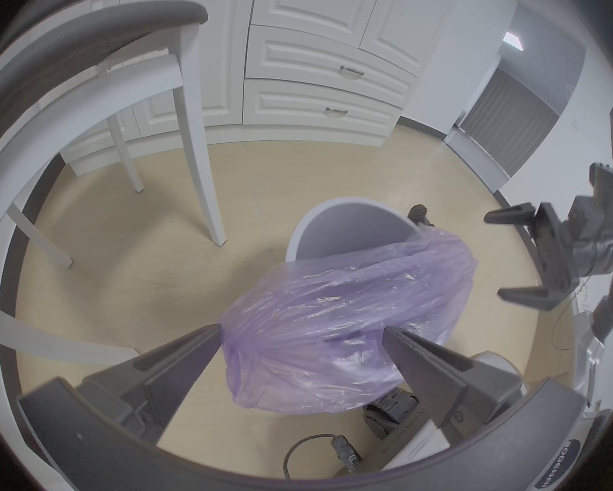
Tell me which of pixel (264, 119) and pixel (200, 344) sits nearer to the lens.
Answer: pixel (200, 344)
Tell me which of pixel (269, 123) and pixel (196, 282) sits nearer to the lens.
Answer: pixel (196, 282)
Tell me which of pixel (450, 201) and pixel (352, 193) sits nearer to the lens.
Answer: pixel (352, 193)
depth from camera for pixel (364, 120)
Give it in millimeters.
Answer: 741
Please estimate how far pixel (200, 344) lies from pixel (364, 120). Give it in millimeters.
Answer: 998
